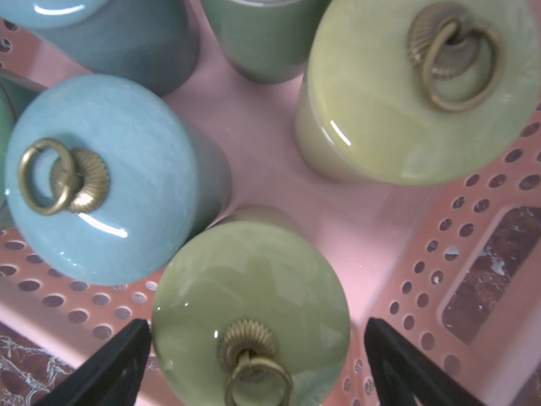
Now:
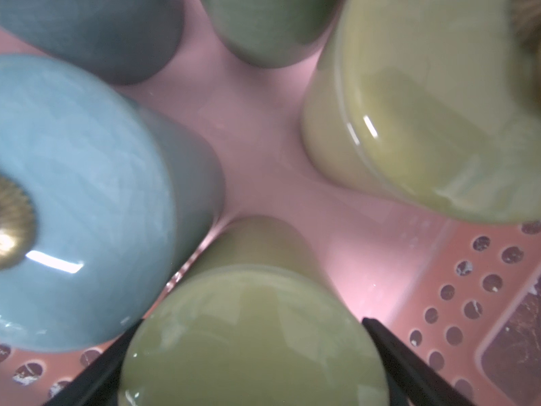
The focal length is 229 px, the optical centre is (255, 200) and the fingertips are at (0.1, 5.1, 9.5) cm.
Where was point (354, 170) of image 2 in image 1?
[334, 164]
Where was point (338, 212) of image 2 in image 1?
[329, 206]
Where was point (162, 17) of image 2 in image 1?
[184, 45]
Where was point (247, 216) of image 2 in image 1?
[250, 205]
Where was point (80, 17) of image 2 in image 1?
[128, 48]
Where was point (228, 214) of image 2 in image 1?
[234, 203]
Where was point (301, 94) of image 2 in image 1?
[294, 104]
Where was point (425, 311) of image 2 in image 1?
[402, 285]
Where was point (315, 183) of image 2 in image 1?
[309, 182]
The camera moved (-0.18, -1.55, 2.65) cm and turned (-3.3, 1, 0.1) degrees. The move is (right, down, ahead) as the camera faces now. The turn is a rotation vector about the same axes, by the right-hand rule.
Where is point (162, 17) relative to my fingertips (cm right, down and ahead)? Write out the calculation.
Same point in image 1: (184, 45)
Lens distortion: small
With the camera's turn undone = (184, 45) rotated by (3.3, -1, -0.1) degrees = (176, 24)
Disparity in x = 176 - 162 = 14 px
Pixels from centre = 176 - 255 = -79 px
Depth = (focal length * move right - pixels from centre * move ahead) / disparity = (229 * (-0.18) - (-79) * 2.65) / 14 = (-41.22 - (-209.35)) / 14 = 168.13 / 14 = 12.0 cm
Right of the camera: about -4.9 cm
Down from the camera: about -9.0 cm
From the fingertips = (right, down, depth) - fingertips = (-4.9, -9.0, 12.0) - (0.1, 5.1, 9.5) = (-5.0, -14.1, 2.5) cm
Is that point where the fingertips would close? no
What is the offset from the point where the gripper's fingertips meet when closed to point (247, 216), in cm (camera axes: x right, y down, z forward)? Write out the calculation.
Same point in image 1: (250, 205)
Lens distortion: small
With the camera's turn undone = (250, 205) rotated by (3.3, -1, -0.1) degrees = (246, 192)
Disparity in y = 192 - 216 = -24 px
Pixels from centre = 192 - 200 = -8 px
Depth = (focal length * move down - pixels from centre * move ahead) / disparity = (229 * (-1.55) - (-8) * 2.65) / (-24) = (-354.95 - (-21.2)) / (-24) = -333.75 / (-24) = 13.9 cm
Right of the camera = (x - centre x) * depth / focal length = (247 - 255) * 13.9 / 229 = -0.5 cm
Down from the camera = (y - centre y) * depth / focal length = (216 - 200) * 13.9 / 229 = 1.0 cm
From the fingertips = (right, down, depth) - fingertips = (-0.5, 1.0, 13.9) - (0.1, 5.1, 9.5) = (-0.6, -4.1, 4.4) cm
Is that point where the fingertips would close? no
